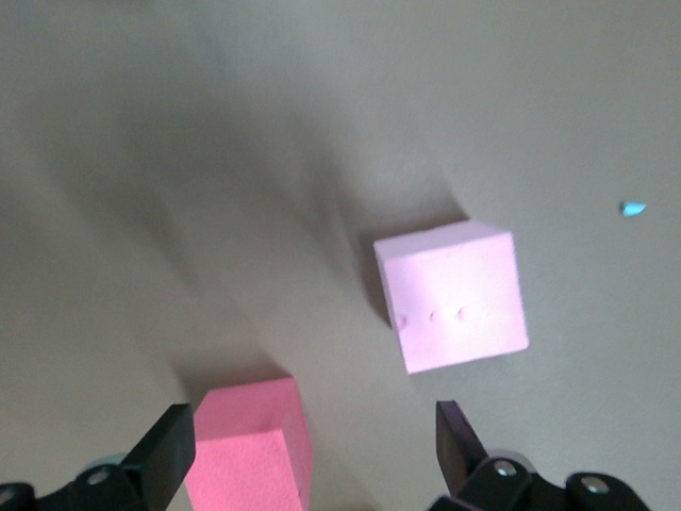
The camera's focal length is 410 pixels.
the pink block at x=457, y=293 vertical offset from gripper line, end-effector frame (m; use signs: + is up): 0.038
the red block at x=256, y=441 vertical offset from gripper line, end-effector frame (m; use signs: + is up): -0.042
end effector lateral offset to the pink block at x=457, y=293 (m; positive means left): -0.066
the pink block at x=457, y=293 offset from fingertips along pointing direction (m): 0.039
